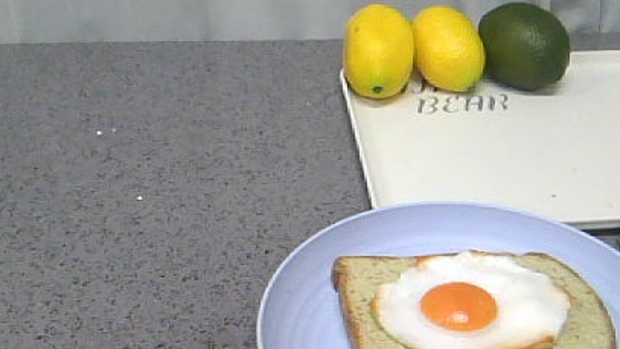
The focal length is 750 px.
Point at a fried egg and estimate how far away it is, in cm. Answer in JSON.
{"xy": [472, 310], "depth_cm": 38.6}
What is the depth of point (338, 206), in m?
0.523
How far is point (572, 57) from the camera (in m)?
0.701
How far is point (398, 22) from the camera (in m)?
0.620
